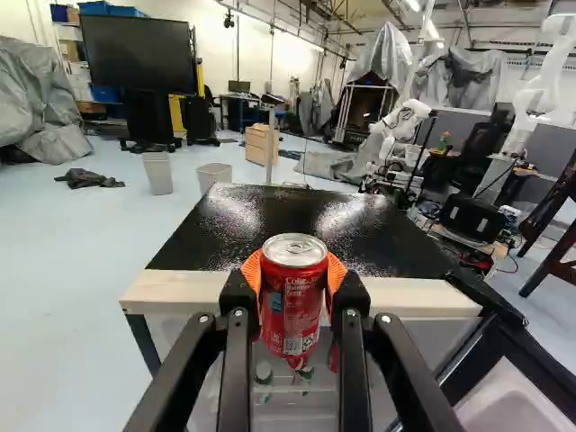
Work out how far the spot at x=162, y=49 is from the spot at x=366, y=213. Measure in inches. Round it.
about 156 inches

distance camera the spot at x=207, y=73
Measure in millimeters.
about 5874 millimeters

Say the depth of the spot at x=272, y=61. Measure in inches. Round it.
about 268 inches

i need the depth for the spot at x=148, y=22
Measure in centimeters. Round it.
about 278 centimeters

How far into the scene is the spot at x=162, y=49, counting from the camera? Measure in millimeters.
about 2920 millimeters

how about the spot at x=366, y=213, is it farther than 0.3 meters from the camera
yes

